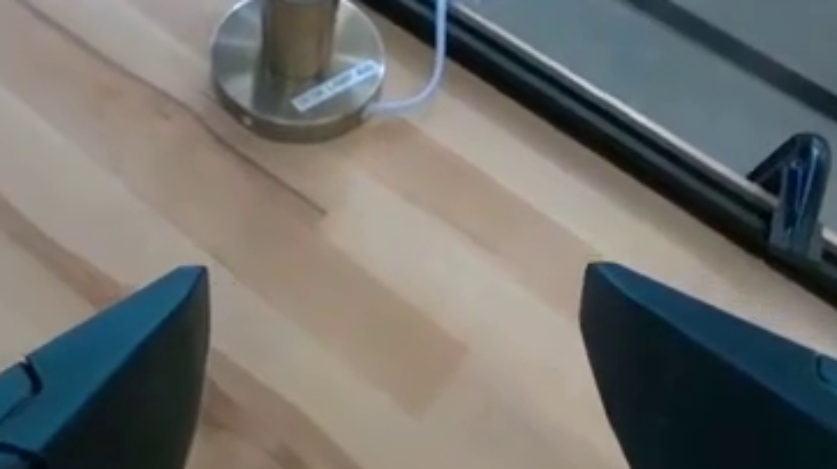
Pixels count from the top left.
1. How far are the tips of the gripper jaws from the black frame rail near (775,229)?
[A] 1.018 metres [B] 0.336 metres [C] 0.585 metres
B
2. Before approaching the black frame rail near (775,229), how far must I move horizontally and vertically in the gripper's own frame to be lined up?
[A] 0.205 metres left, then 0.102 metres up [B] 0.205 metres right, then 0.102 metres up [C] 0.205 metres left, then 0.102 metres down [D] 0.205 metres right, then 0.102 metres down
D
